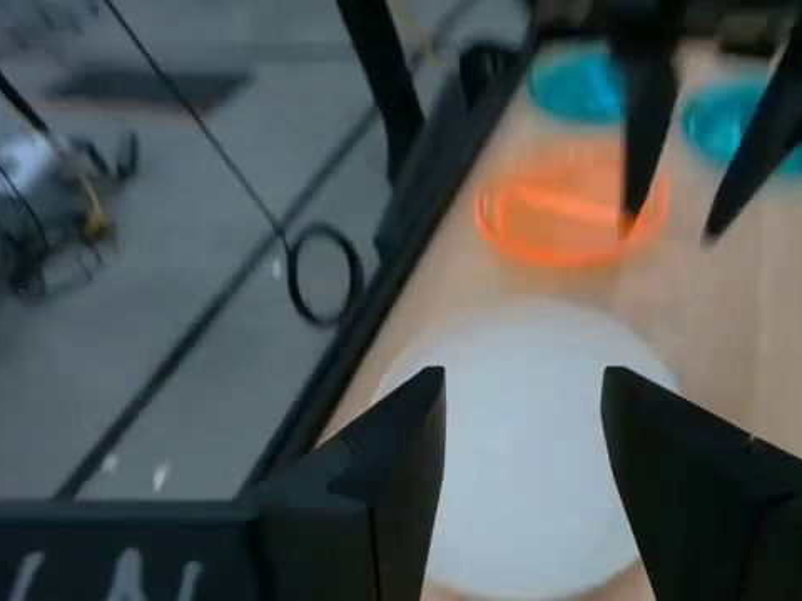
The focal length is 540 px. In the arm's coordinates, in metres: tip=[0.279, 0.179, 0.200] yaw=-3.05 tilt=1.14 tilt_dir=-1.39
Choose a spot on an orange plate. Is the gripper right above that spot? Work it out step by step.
Orange plate: at (548, 207)
Where the gripper would land: below the image
Gap right in the image ≈ 0.016 m
Gap up in the image ≈ 0.324 m
Image right, in the arm's axes = (cos(yaw), sin(yaw)) = (cos(-3.05), sin(-3.05)) = (-0.996, -0.091)
Image up, in the arm's axes = (-sin(yaw), cos(yaw)) = (0.091, -0.996)
Move = gap right × image right + gap up × image up = 0.016 × (-0.996, -0.091) + 0.324 × (0.091, -0.996) = (0.014, -0.324) m
Target = tip + move = (0.279, 0.179) + (0.014, -0.324) = (0.293, -0.145) m
Distance to move = √(0.014² + (-0.324)²) = 0.324 m
Lined up (within 0.02 m)? 0.324 ≥ 0.02, so no
